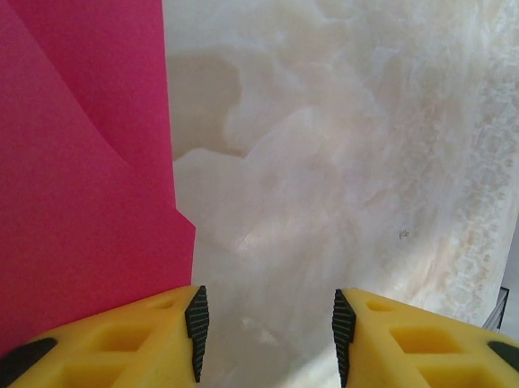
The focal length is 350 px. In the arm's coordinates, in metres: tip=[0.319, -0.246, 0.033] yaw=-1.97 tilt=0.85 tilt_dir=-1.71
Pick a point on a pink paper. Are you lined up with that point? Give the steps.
Pink paper: at (76, 137)
Where the gripper would land, going straight down: (225, 279)
Error right in the image ≈ -0.037 m
Error up in the image ≈ 0.047 m
Image right, in the arm's axes = (cos(yaw), sin(yaw)) = (cos(-1.97), sin(-1.97)) = (-0.389, -0.921)
Image up, in the arm's axes = (-sin(yaw), cos(yaw)) = (0.921, -0.389)
Move = error right × image right + error up × image up = -0.037 × (-0.389, -0.921) + 0.047 × (0.921, -0.389) = (0.058, 0.016) m
Goal = tip + move = (0.319, -0.246) + (0.058, 0.016) = (0.377, -0.230) m
Length of the move = √(0.058² + 0.016²) = 0.060 m
Lined up (within 0.02 m)? 0.060 ≥ 0.02, so no
